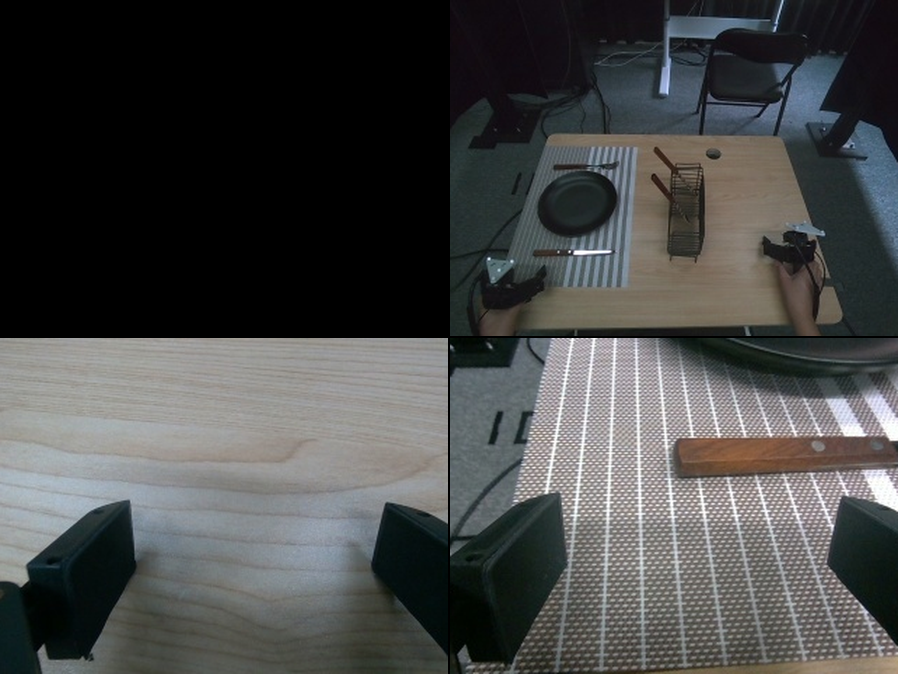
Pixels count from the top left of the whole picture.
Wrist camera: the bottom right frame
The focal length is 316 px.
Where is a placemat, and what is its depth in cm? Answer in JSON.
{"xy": [651, 544], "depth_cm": 12.3}
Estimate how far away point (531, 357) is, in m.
1.282
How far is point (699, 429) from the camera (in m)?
0.157
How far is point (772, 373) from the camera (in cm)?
18.4
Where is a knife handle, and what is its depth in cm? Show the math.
Location: (785, 454)
Opposite edges: (786, 438), (786, 471)
Apparent size = 471 − 438 = 33 px
True size ≈ 1.4 cm
Distance = focal length × true size ÷ apparent size = 316 × 1.4 ÷ 33 = 13.4 cm
